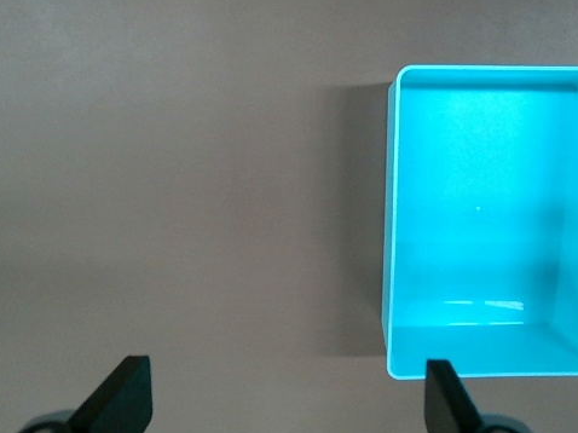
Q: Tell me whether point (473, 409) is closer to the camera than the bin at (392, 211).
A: yes
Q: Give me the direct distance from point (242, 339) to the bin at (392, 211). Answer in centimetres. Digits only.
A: 26.2
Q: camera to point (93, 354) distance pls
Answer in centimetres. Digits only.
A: 60.7
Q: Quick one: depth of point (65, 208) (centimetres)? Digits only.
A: 56.4
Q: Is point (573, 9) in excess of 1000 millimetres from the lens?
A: no
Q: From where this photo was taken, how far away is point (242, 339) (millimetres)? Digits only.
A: 594
